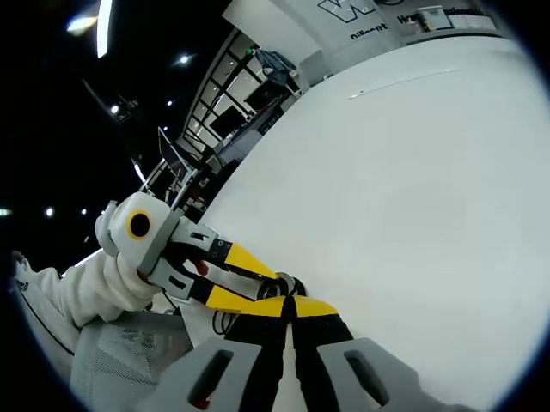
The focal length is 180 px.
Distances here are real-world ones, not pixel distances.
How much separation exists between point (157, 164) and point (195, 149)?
4.362 feet

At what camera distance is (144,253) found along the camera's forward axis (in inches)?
4.98

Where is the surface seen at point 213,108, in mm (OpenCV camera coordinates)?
(-1792, -2634, 3890)

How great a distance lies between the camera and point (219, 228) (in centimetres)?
38.5

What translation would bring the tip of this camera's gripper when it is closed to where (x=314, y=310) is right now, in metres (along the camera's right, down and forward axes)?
(0.012, -0.010, -0.040)

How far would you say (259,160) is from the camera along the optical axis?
51.4cm

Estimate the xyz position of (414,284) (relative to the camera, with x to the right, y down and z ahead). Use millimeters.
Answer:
(80, 45, 84)

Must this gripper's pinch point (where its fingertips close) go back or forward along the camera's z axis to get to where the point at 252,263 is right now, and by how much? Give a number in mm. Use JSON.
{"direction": "forward", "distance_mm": 21}

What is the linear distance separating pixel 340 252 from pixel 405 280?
60 millimetres

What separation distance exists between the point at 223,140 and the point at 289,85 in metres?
1.335

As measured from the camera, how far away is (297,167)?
302mm

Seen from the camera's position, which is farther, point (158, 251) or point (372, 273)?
point (158, 251)

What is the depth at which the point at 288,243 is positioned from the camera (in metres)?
0.196

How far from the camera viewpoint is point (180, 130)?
14.563 feet

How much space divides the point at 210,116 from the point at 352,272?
5157 millimetres

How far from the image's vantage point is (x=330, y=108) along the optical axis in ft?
1.330

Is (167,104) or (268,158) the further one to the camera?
(167,104)

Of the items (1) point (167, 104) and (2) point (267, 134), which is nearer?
(2) point (267, 134)

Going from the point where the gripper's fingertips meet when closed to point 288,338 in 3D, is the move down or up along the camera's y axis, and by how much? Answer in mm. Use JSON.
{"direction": "down", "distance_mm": 39}

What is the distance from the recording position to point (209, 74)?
9.664ft

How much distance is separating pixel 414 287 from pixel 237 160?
2.638 meters

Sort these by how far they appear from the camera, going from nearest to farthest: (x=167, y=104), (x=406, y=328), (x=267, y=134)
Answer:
(x=406, y=328)
(x=267, y=134)
(x=167, y=104)

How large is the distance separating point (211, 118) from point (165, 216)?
5.059 meters

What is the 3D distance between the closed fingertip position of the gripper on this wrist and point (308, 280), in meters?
0.027

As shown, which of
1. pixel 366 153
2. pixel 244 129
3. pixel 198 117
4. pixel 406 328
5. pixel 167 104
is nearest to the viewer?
pixel 406 328

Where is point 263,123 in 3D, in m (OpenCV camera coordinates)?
(-0.243, -1.065, 2.012)

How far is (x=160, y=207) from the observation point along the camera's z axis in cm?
14.4
